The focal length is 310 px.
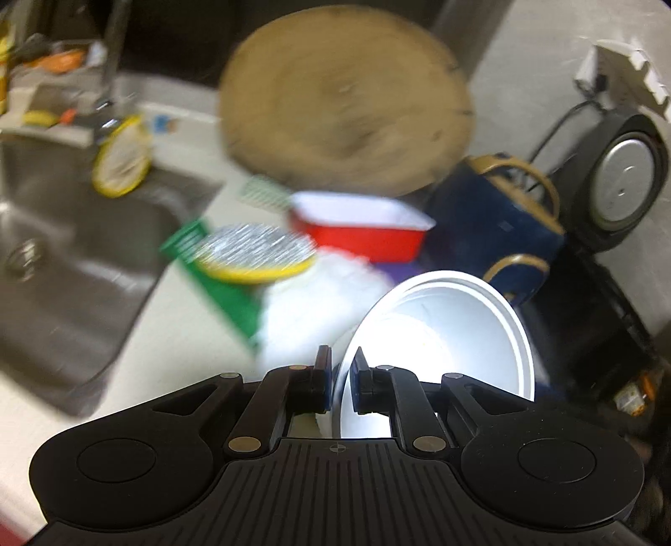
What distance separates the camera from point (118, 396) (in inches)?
7.35

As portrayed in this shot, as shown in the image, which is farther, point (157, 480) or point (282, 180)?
point (282, 180)

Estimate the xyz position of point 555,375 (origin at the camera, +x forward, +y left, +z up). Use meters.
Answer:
(0.392, -0.347, -0.156)

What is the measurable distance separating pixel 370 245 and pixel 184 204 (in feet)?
0.90

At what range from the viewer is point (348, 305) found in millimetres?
270

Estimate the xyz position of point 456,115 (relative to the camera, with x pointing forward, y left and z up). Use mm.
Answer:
(416, -186, 250)

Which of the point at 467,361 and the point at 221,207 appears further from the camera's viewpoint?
the point at 221,207

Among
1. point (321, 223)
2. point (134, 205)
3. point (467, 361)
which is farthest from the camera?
point (134, 205)

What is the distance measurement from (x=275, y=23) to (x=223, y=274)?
1.353ft

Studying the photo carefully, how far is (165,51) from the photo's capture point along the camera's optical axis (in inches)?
15.42

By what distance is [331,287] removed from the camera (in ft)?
0.91

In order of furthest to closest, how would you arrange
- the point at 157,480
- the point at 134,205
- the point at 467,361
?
the point at 134,205 > the point at 467,361 > the point at 157,480

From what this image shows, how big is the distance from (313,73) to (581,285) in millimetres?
532

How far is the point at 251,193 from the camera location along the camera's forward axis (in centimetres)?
43.6

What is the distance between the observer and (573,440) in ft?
0.16

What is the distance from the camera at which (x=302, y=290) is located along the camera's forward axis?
26.4cm

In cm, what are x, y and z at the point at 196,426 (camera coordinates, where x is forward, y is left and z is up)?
(6.3, 3.3, -3.5)

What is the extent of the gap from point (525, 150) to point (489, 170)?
234 millimetres

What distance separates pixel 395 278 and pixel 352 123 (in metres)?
0.24

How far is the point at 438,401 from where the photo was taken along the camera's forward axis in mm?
90

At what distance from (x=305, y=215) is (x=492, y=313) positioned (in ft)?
0.77

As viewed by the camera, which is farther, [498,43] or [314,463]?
[498,43]

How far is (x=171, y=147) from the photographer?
1.542ft
